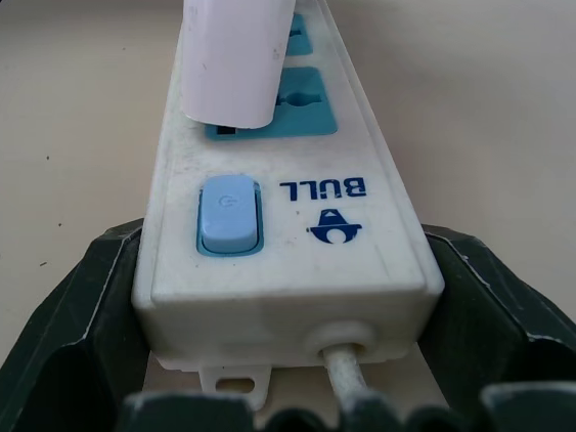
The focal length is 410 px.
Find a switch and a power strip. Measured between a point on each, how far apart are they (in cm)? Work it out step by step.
Switch: at (229, 210), depth ≈ 7.7 cm
Power strip: at (341, 270), depth ≈ 7.0 cm
Difference in the image plane ≈ 2.2 cm
Depth difference = 7.7 - 7.0 = 0.7 cm
Straight-line distance = √(difference in the image plane² + depth difference²) = √(2.2² + 0.7²) = 2.3 cm
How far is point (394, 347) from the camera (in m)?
0.079
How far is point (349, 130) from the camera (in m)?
0.096
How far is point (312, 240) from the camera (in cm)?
7.5
